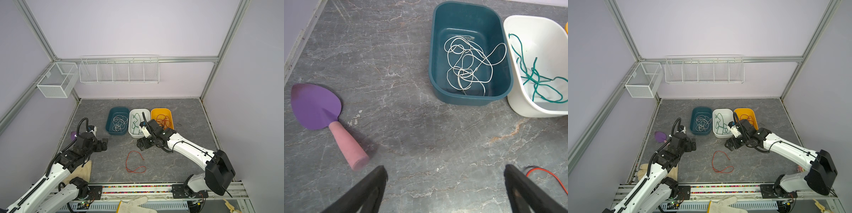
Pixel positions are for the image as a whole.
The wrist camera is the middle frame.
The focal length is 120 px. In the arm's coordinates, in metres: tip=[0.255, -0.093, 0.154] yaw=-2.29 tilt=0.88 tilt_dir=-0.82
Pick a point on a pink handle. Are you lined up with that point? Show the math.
Pink handle: at (348, 145)
Where the gripper would land, going straight down: (432, 166)
Offset right in the image ≈ -0.142 m
Offset up in the image ≈ 0.033 m
Image right, in the arm's axes = (cos(yaw), sin(yaw)) = (cos(-2.29), sin(-2.29)) = (-0.659, -0.752)
Image up, in the arm's axes = (-sin(yaw), cos(yaw)) = (0.752, -0.659)
Move = offset right × image right + offset up × image up = -0.142 × (-0.659, -0.752) + 0.033 × (0.752, -0.659) = (0.118, 0.085) m
Goal = tip + move = (0.255, -0.093) + (0.118, 0.085) = (0.373, -0.008) m
Distance to move = √(0.118² + 0.085²) = 0.145 m
Lined up (within 0.02 m)? 0.145 ≥ 0.02, so no
